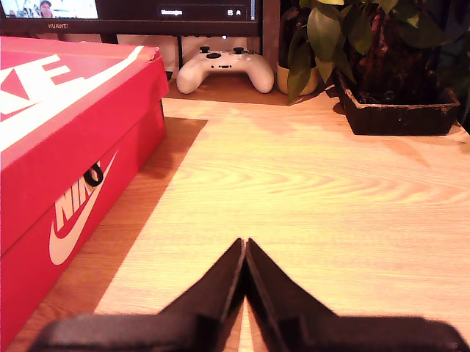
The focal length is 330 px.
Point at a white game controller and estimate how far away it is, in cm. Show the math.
Location: (239, 60)
Edge pixels: (180, 70), (271, 69)
Span in the image = √((271 - 180)² + (70 - 69)²) = 91 px
True span ≈ 14.7 cm
Distance = focal length × true span / span in the image = 330 × 14.7 / 91 = 53.3 cm
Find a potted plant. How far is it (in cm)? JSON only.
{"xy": [391, 92], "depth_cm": 46.0}
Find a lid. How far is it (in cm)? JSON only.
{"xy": [59, 125], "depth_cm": 23.9}
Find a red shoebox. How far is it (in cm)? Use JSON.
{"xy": [81, 103], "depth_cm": 27.0}
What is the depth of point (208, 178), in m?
0.365
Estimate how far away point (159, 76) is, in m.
0.377
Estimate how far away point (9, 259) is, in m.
0.211
